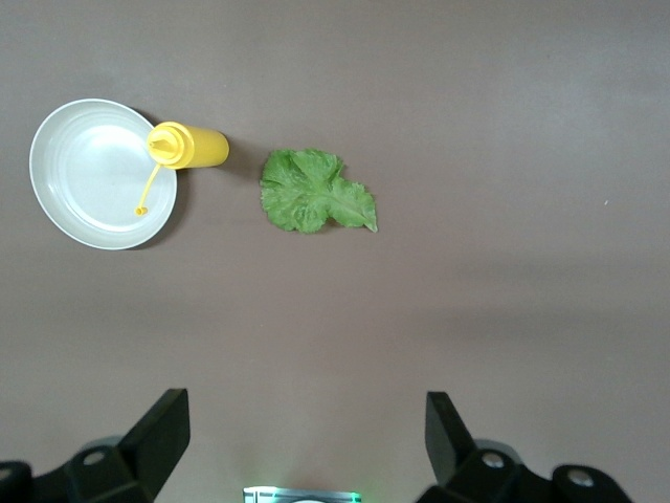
Q1. distance from camera to the spot at pixel (601, 305)?
A1. 57.8 cm

Q2. How far does the spot at pixel (259, 84) lie from the point of view of this shot?
A2. 52.7 cm

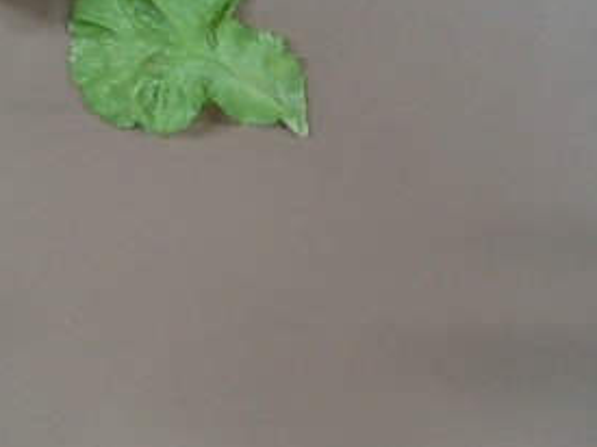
Q3. distance from camera to the spot at pixel (422, 142)?
A3. 57.0 cm

Q4. How far does the spot at pixel (426, 100) lie from the point of view of this shot?
A4. 56.2 cm

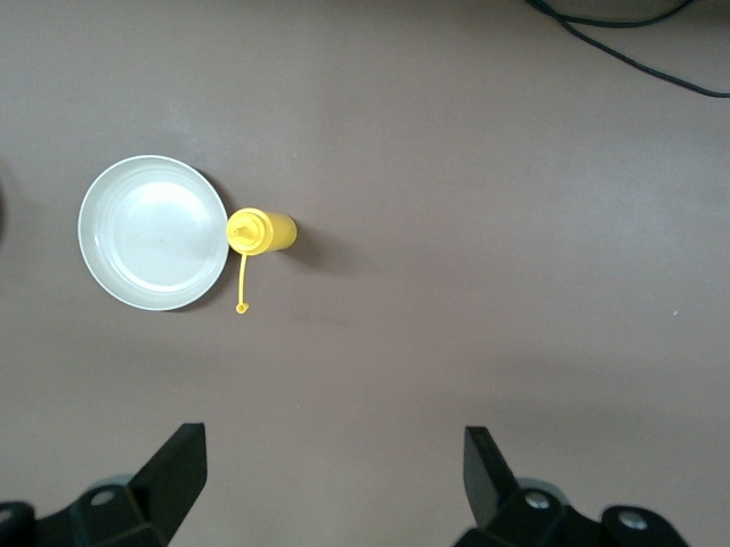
Q5. distance from camera to the spot at pixel (211, 313)?
A5. 59.4 cm

Q6. How far does the spot at pixel (605, 520) lie from the point of view of this shot?
A6. 9.7 cm

